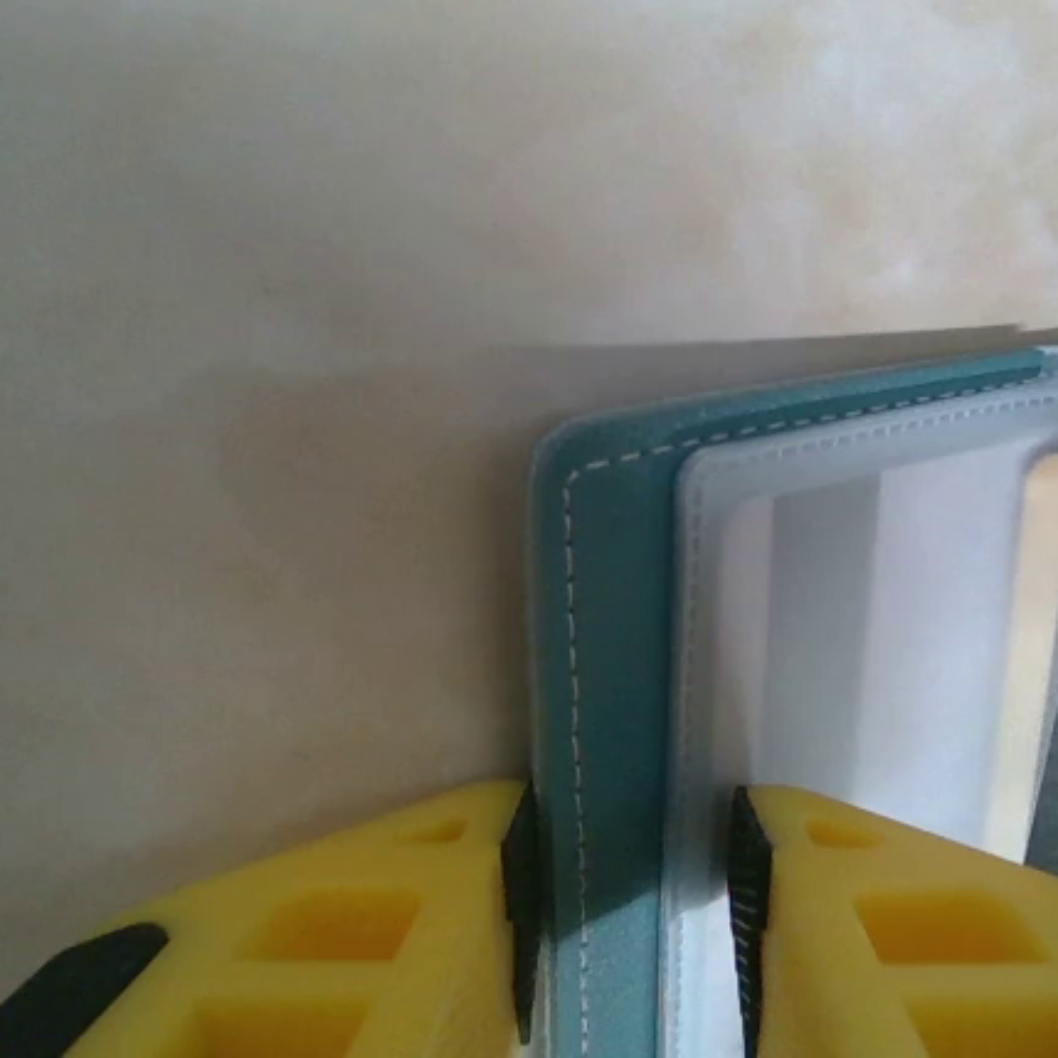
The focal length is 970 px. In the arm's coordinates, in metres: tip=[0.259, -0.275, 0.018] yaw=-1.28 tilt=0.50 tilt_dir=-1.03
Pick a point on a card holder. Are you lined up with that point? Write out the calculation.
Card holder: at (605, 617)
Going straight down, the gripper lands at: (640, 828)
Gap right in the image ≈ -0.006 m
Gap up in the image ≈ 0.026 m
Image right, in the arm's axes = (cos(yaw), sin(yaw)) = (cos(-1.28), sin(-1.28)) = (0.287, -0.958)
Image up, in the arm's axes = (-sin(yaw), cos(yaw)) = (0.958, 0.287)
Move = gap right * image right + gap up * image up = -0.006 * (0.287, -0.958) + 0.026 * (0.958, 0.287) = (0.023, 0.013) m
Target = tip + move = (0.259, -0.275) + (0.023, 0.013) = (0.282, -0.262) m
Length of the move = sqrt(0.023^2 + 0.013^2) = 0.026 m
Lined up (within 0.02 m)? 0.026 >= 0.02, so no
